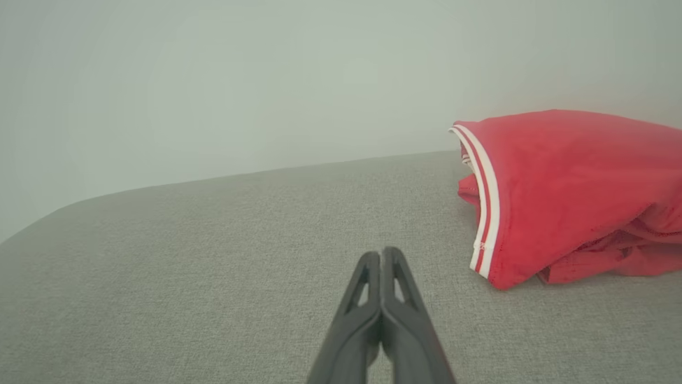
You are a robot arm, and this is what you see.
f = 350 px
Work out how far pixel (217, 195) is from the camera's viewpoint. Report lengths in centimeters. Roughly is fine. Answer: I'd say 50cm.
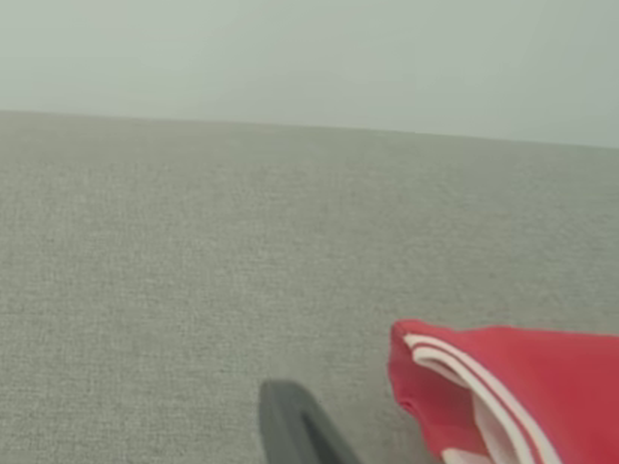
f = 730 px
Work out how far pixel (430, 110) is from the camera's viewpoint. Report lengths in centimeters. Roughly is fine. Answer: I'd say 73cm.
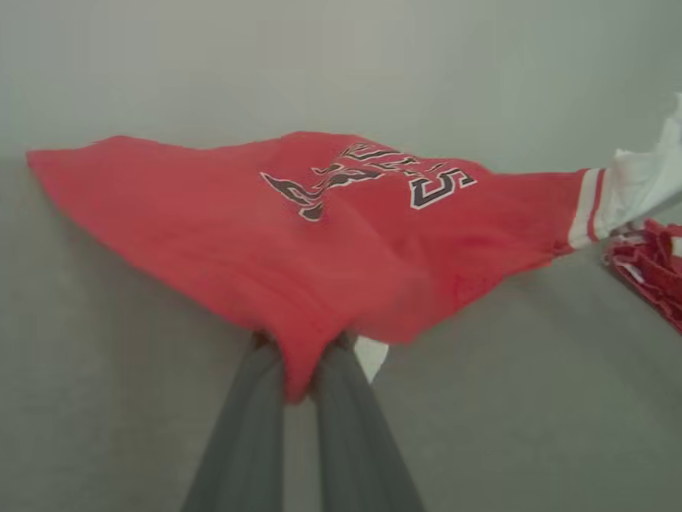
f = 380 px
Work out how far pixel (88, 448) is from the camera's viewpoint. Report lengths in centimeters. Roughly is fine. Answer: I'd say 14cm.
